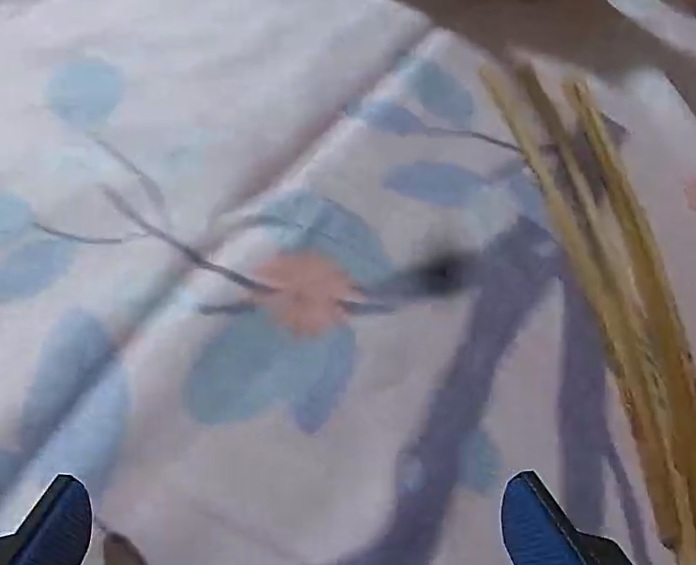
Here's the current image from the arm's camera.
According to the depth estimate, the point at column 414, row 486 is 14.1 centimeters from the camera.
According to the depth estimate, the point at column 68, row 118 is 17.5 centimeters from the camera.
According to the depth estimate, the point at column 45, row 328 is 13.8 centimeters from the camera.
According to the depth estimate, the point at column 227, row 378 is 14.4 centimeters from the camera.
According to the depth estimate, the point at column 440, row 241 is 18.2 centimeters from the camera.
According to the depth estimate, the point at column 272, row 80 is 20.3 centimeters from the camera.
